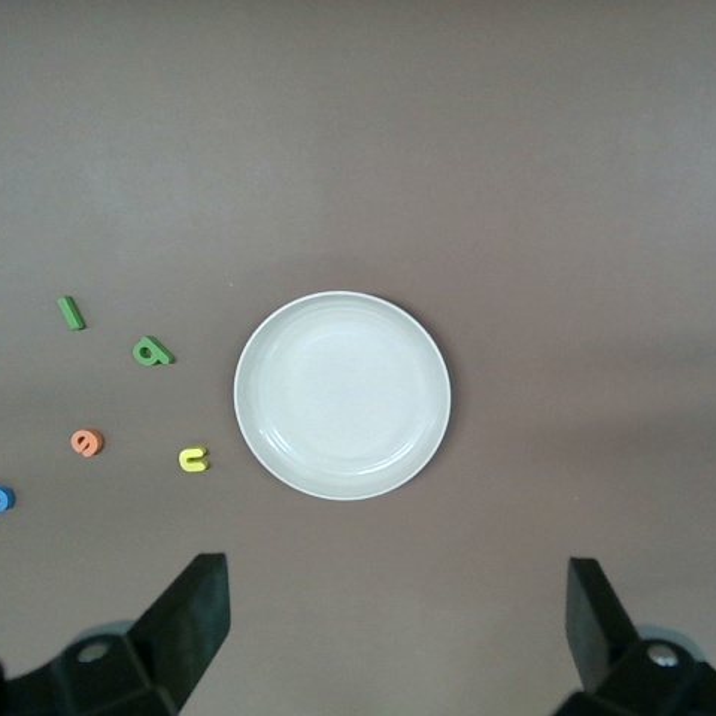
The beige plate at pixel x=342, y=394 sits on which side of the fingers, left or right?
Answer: left
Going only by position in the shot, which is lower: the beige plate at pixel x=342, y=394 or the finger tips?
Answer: the finger tips
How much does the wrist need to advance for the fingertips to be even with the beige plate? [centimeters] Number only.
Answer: 38.8
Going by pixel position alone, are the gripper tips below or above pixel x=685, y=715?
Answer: above
